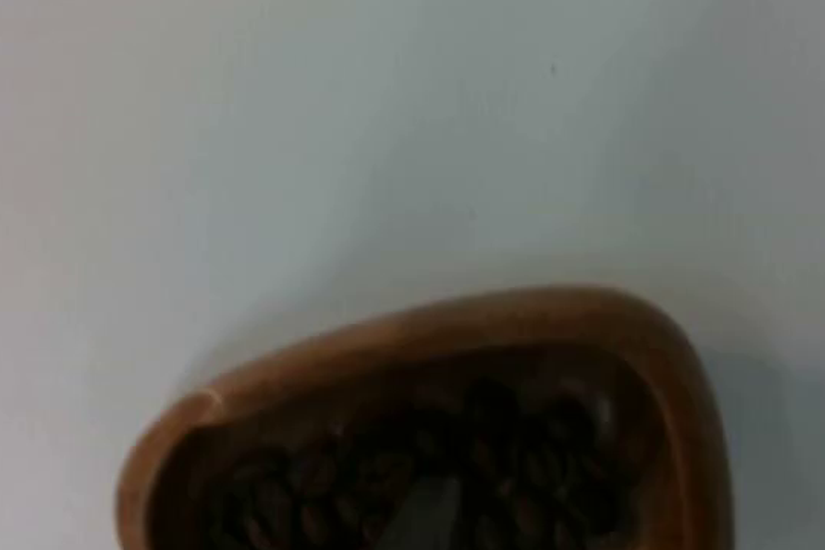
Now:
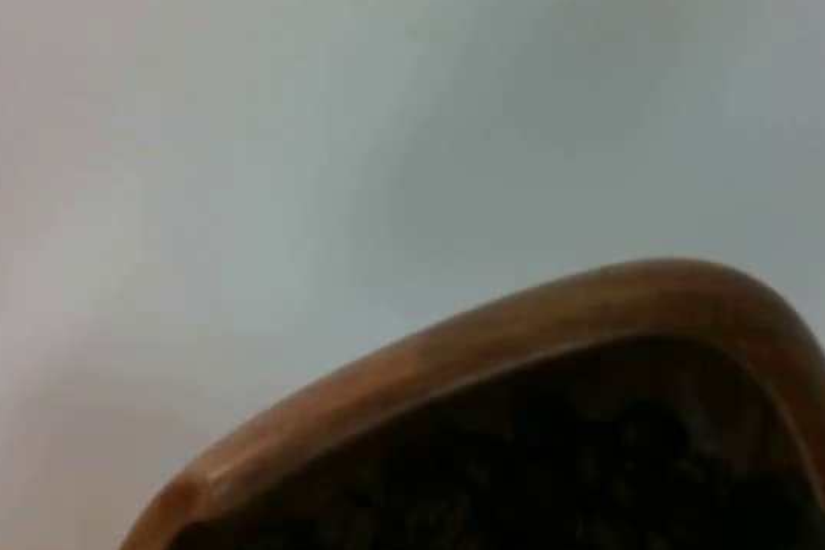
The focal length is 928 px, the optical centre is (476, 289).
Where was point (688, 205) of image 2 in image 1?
out of view
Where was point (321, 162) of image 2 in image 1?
out of view
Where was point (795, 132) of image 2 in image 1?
out of view
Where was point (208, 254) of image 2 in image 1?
out of view
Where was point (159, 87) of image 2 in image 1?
out of view
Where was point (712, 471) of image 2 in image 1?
moved
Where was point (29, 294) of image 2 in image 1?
out of view
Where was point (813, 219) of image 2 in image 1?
out of view
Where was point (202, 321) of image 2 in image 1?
out of view
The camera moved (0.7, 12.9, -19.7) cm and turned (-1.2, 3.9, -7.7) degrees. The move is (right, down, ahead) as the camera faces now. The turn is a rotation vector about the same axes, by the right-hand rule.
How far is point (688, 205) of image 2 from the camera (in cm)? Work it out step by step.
In image 1: out of view, so can't triangulate
Depth by eye ≈ 34.9 cm
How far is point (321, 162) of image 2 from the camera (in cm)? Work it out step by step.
In image 1: out of view, so can't triangulate
Depth by eye ≈ 34.8 cm
